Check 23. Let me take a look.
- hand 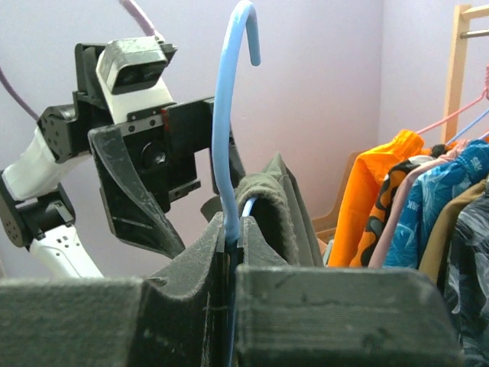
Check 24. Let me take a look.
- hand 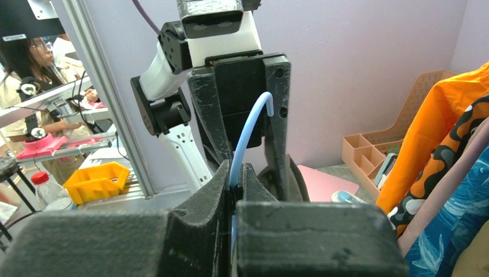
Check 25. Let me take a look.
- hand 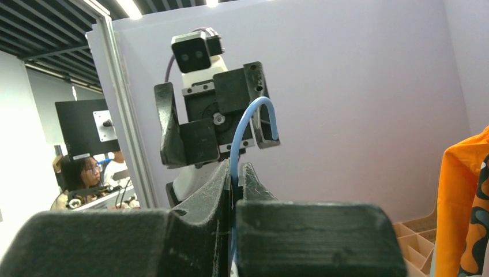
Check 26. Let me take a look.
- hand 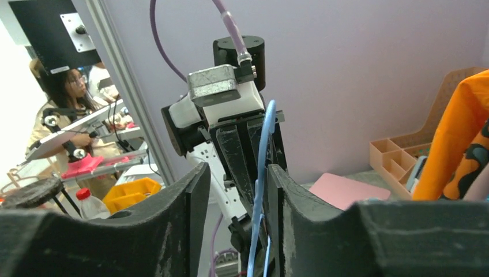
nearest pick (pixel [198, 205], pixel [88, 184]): pixel [198, 205]
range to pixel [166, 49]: 69.5 centimeters
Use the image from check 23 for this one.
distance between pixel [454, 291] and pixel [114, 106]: 37.5 centimeters
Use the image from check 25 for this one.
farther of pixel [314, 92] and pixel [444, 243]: pixel [314, 92]
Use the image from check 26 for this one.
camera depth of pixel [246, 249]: 54.3 centimeters
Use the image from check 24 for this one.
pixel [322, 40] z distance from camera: 71.0 centimeters
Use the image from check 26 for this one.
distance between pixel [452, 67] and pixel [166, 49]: 84.7 centimeters
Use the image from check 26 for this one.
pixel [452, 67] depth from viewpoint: 74.9 centimeters
